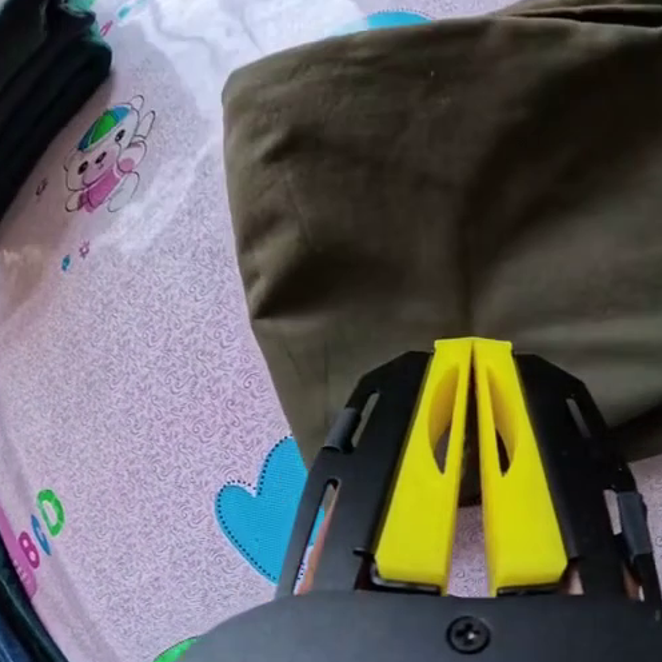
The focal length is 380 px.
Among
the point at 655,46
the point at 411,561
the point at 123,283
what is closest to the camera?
the point at 411,561

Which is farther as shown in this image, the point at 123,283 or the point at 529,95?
the point at 123,283

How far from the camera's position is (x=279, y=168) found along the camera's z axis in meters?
0.179

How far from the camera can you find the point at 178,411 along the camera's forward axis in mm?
255

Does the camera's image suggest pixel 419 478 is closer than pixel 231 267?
Yes

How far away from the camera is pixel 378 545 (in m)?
0.065

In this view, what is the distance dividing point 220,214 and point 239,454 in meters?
0.161

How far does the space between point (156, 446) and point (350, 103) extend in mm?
248

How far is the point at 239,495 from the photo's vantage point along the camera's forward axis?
0.235 meters

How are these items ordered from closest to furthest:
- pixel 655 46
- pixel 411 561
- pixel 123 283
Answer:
pixel 411 561, pixel 655 46, pixel 123 283

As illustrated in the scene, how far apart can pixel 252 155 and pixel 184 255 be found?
0.366ft

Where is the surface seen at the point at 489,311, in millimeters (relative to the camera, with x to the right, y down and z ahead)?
(79, -11, 178)

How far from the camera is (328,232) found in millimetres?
179

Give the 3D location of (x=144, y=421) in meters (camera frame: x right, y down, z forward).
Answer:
(-0.140, 0.062, 0.264)

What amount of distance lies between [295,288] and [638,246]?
0.606ft

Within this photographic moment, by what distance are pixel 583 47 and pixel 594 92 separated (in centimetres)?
2.7

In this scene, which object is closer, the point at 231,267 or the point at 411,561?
the point at 411,561

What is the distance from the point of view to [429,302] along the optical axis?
0.595 feet

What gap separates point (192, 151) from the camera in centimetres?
28.3

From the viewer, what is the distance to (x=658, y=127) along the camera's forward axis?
0.474 ft

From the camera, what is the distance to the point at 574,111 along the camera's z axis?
0.150m

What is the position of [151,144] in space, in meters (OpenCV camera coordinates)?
(-0.167, -0.158, 0.302)

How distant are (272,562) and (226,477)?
0.063m
